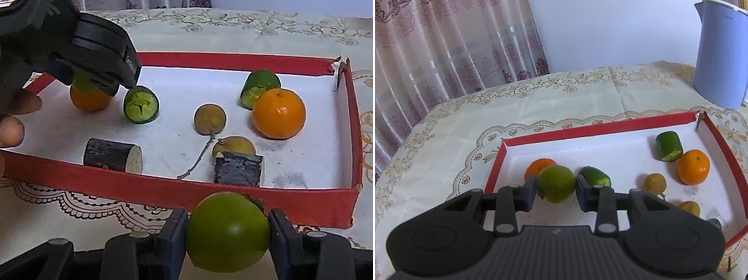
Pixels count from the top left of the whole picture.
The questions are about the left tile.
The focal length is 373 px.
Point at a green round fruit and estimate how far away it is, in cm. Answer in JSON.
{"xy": [229, 233], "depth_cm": 12.3}
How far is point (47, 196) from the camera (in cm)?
26.1
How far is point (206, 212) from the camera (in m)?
0.128
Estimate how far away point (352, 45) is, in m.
0.505
